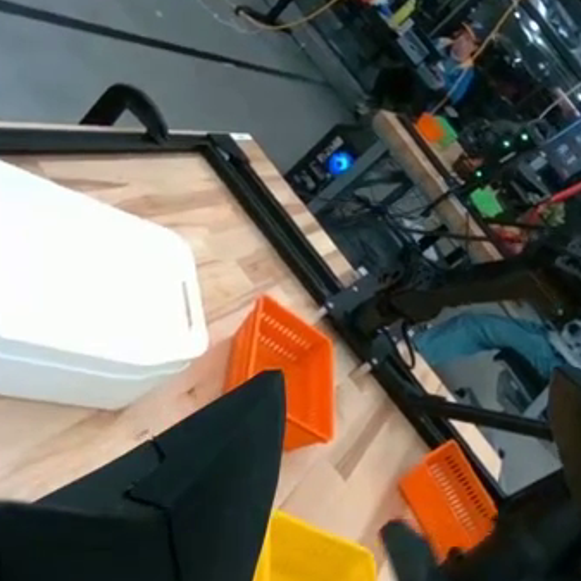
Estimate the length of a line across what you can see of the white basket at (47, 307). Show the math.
Physical size ~ 15.6 cm
Edge pixels: (19, 395), (96, 202)
Apparent size = sqrt((96 - 19)**2 + (395 - 202)**2) = 208 px
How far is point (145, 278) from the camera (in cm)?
43.9
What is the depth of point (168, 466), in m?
0.067
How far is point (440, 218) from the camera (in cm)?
212.2
